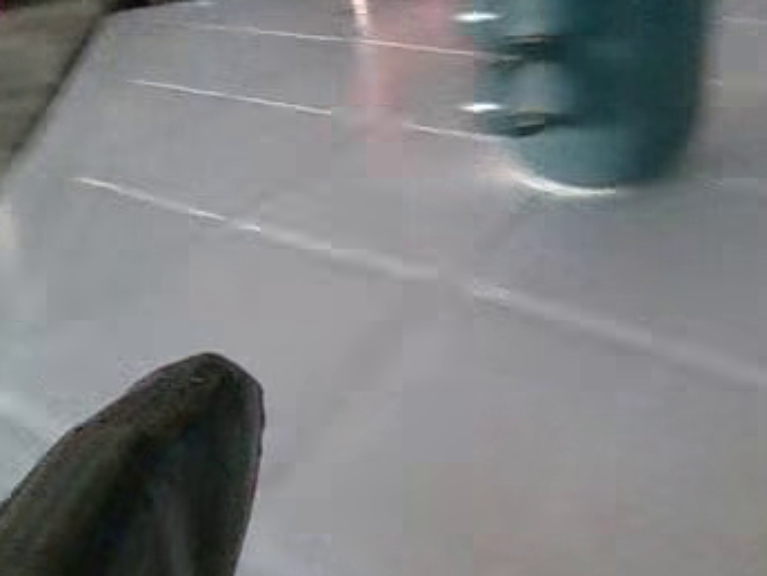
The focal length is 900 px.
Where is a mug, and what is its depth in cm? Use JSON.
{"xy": [590, 12], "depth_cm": 25.5}
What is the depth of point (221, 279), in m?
0.27
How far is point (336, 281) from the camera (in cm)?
26.3
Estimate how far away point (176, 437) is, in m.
0.08
